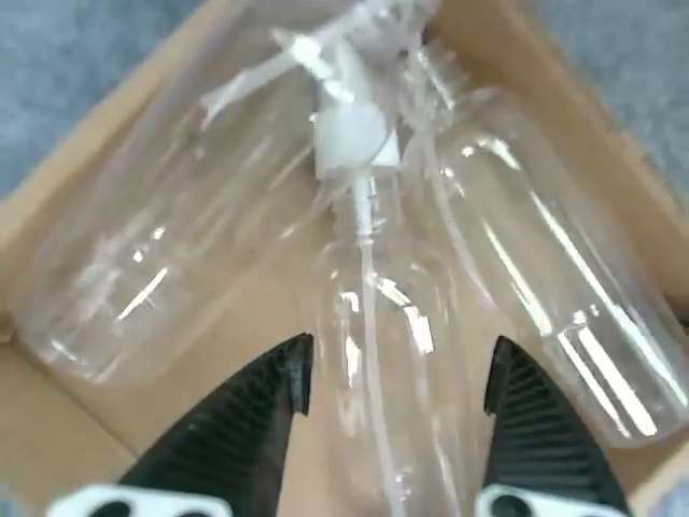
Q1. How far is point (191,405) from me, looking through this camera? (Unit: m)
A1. approximately 0.151 m

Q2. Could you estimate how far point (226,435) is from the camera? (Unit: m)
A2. approximately 0.089 m

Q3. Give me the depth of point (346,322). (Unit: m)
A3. approximately 0.153 m

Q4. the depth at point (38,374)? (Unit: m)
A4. approximately 0.147 m

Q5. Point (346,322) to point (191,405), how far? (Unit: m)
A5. approximately 0.054 m

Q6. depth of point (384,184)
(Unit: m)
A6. approximately 0.147 m

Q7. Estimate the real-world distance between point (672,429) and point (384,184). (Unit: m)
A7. approximately 0.104 m

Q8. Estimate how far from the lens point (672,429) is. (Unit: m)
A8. approximately 0.131 m

